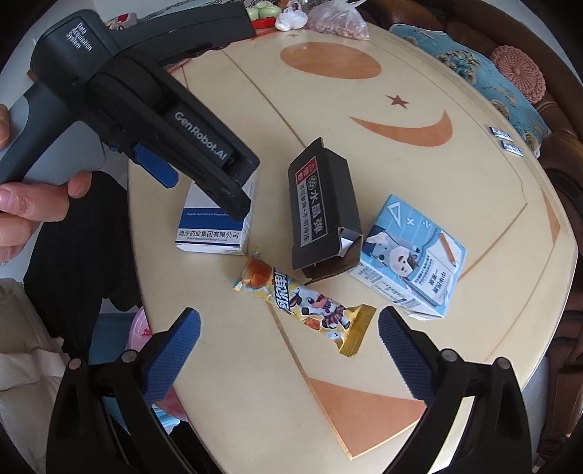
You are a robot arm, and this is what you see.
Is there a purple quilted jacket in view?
No
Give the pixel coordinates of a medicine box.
<215, 226>
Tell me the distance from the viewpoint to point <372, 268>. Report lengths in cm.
14.2
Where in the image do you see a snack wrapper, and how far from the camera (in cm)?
<306, 302>, 14.9 centimeters
